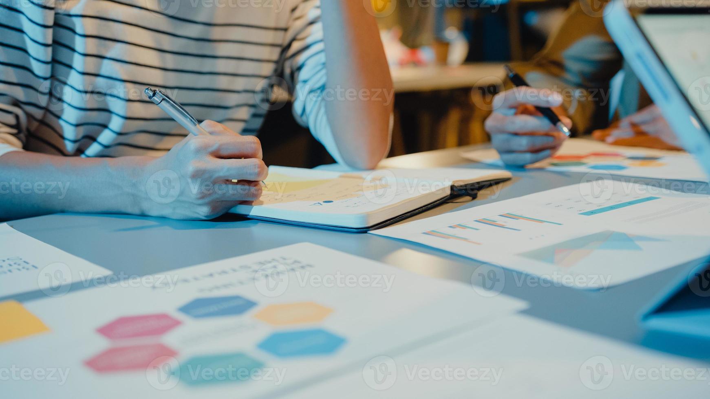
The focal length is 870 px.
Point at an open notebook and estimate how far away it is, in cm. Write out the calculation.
Pixel: (361, 194)
Endpoints: (231, 209), (510, 175)
Size in pixels = sqrt((510 - 231)^2 + (209 - 175)^2) = 281 px
Real size: about 24.7 cm
Depth = focal length * real size / size in pixels = 870 * 24.7 / 281 = 76.5 cm
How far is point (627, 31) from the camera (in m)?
0.544
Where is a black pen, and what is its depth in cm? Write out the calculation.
Pixel: (541, 110)
Endpoints: (503, 65), (569, 136)
Size in pixels = sqrt((569 - 503)^2 + (136 - 65)^2) = 97 px
Real size: about 10.5 cm
Depth = focal length * real size / size in pixels = 870 * 10.5 / 97 = 94.2 cm
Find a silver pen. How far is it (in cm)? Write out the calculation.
Pixel: (177, 112)
Endpoints: (146, 87), (265, 185)
Size in pixels = sqrt((265 - 146)^2 + (185 - 87)^2) = 154 px
Real size: about 13.2 cm
Depth = focal length * real size / size in pixels = 870 * 13.2 / 154 = 74.6 cm
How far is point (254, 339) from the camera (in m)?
0.509
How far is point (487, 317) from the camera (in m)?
0.527
